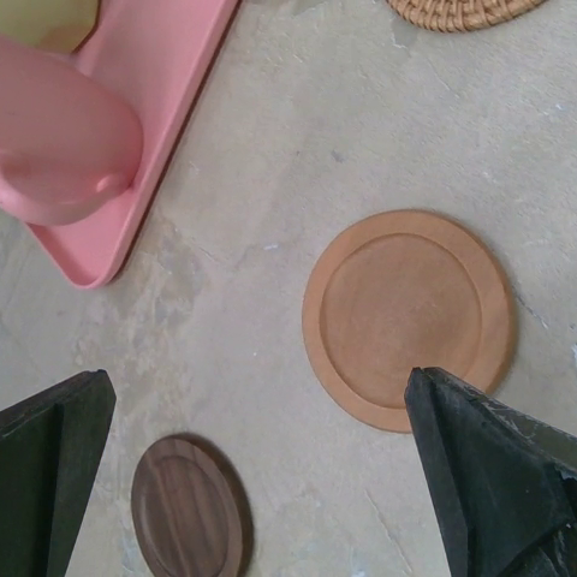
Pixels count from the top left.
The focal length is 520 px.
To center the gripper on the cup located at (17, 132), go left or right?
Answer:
Left.
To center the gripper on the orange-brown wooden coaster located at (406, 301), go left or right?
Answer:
Right.
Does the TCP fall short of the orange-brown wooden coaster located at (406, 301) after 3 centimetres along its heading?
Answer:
Yes.
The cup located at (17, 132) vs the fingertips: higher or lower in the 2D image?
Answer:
Higher.
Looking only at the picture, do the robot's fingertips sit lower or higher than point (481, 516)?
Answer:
Higher.
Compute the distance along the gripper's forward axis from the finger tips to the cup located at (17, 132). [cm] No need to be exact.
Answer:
14 centimetres.
